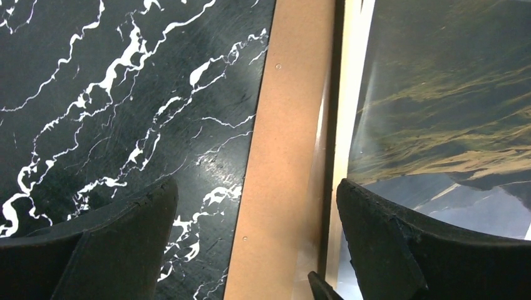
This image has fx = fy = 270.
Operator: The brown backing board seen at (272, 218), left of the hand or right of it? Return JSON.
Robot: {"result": "right"}
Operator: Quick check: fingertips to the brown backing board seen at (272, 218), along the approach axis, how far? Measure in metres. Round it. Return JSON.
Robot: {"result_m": 0.05}
